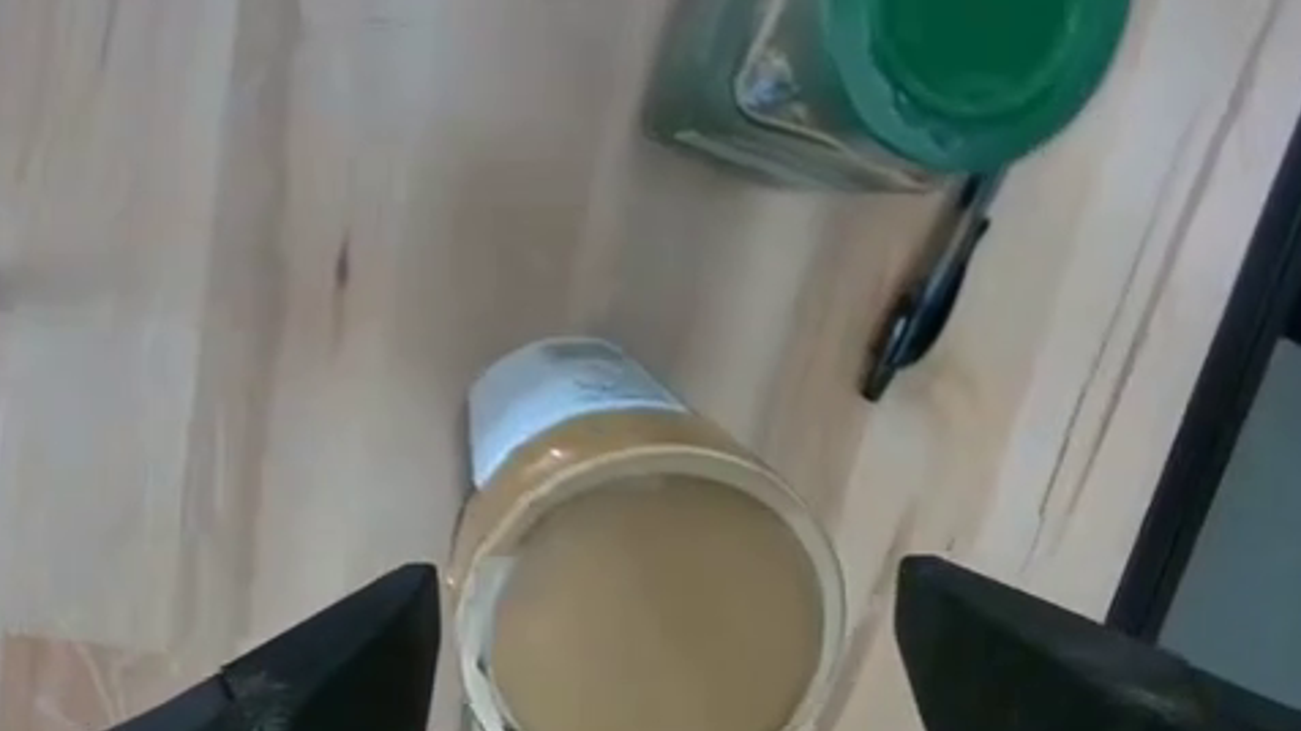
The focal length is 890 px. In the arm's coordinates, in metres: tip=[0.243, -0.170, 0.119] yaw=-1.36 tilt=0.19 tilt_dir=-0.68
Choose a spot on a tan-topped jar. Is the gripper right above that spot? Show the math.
Tan-topped jar: pixel (642, 571)
Spot straight below the gripper: (636, 550)
Offset right in the picture ~ 0.001 m
Offset up in the picture ~ -0.003 m
Picture right, in the arm's axes = (cos(yaw), sin(yaw)) = (cos(-1.36), sin(-1.36)) = (0.209, -0.978)
Picture up, in the arm's axes = (-sin(yaw), cos(yaw)) = (0.978, 0.209)
Move = offset right * picture right + offset up * picture up = 0.001 * (0.209, -0.978) + (-0.003) * (0.978, 0.209) = (-0.003, -0.002) m
Goal = tip + move = (0.243, -0.170) + (-0.003, -0.002) = (0.240, -0.172) m
Distance to move = sqrt((-0.003)**2 + (-0.002)**2) = 0.004 m
Lined up (within 0.02 m)? 0.004 < 0.02, so yes
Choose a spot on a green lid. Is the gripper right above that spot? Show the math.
Green lid: pixel (969, 23)
Spot straight below the gripper: (636, 550)
Offset right in the picture ~ 0.046 m
Offset up in the picture ~ 0.070 m
Picture right, in the arm's axes = (cos(yaw), sin(yaw)) = (cos(-1.36), sin(-1.36)) = (0.209, -0.978)
Picture up, in the arm's axes = (-sin(yaw), cos(yaw)) = (0.978, 0.209)
Move = offset right * picture right + offset up * picture up = 0.046 * (0.209, -0.978) + 0.070 * (0.978, 0.209) = (0.078, -0.030) m
Goal = tip + move = (0.243, -0.170) + (0.078, -0.030) = (0.321, -0.200) m
Distance to move = sqrt(0.078**2 + (-0.030)**2) = 0.084 m
Lined up (within 0.02 m)? 0.084 >= 0.02, so no
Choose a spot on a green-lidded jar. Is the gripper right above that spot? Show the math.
Green-lidded jar: pixel (879, 64)
Spot straight below the gripper: (636, 550)
Offset right in the picture ~ 0.033 m
Offset up in the picture ~ 0.065 m
Picture right, in the arm's axes = (cos(yaw), sin(yaw)) = (cos(-1.36), sin(-1.36)) = (0.209, -0.978)
Picture up, in the arm's axes = (-sin(yaw), cos(yaw)) = (0.978, 0.209)
Move = offset right * picture right + offset up * picture up = 0.033 * (0.209, -0.978) + 0.065 * (0.978, 0.209) = (0.070, -0.019) m
Goal = tip + move = (0.243, -0.170) + (0.070, -0.019) = (0.313, -0.189) m
Distance to move = sqrt(0.070**2 + (-0.019)**2) = 0.073 m
Lined up (within 0.02 m)? 0.073 >= 0.02, so no
